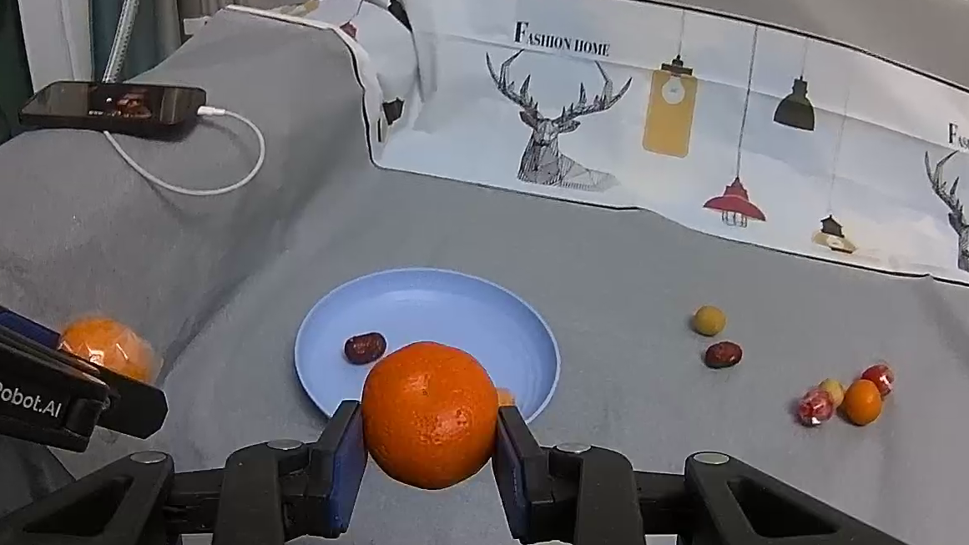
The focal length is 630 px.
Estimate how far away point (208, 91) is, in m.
0.519
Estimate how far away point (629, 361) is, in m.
0.497
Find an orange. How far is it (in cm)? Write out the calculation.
Position in the image: (433, 415)
Edges: (362, 405), (496, 426)
Span in pixels = sqrt((496 - 362)^2 + (426 - 405)^2) = 136 px
Real span ≈ 3.0 cm
Distance from the camera = focal length * real span / span in pixels = 630 * 3.0 / 136 = 13.9 cm
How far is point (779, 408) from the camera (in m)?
0.448
